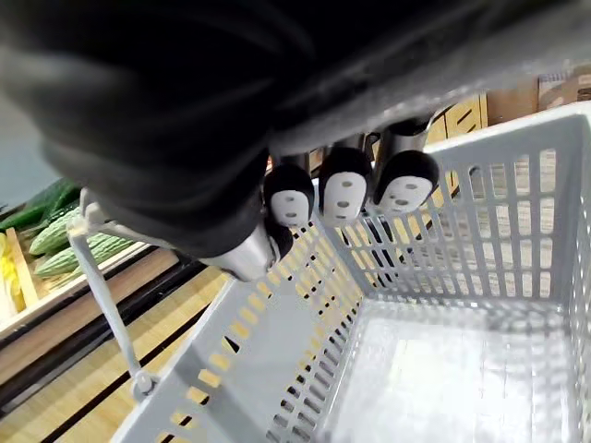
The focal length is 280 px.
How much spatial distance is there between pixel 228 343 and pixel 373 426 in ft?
0.596

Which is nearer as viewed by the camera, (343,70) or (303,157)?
(343,70)

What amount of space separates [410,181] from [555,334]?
28.9cm

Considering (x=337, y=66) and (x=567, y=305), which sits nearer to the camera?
(x=337, y=66)

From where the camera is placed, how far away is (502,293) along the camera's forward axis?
295mm

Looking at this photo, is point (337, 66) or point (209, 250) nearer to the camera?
point (337, 66)

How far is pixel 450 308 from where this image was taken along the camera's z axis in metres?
0.330

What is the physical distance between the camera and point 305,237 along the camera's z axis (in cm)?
31.4

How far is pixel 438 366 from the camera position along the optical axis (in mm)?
293

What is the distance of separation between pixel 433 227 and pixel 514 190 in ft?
0.251

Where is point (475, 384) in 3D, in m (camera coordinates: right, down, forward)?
(0.180, 0.147, 0.268)

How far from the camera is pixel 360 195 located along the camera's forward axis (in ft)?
0.328

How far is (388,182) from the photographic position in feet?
0.330

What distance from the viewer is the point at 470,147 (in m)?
0.214

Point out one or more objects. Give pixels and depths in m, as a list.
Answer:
- basket (443, 369): 0.289 m

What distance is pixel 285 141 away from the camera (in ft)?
0.226

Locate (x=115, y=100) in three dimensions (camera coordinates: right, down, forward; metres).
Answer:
(-0.027, -0.021, 0.044)
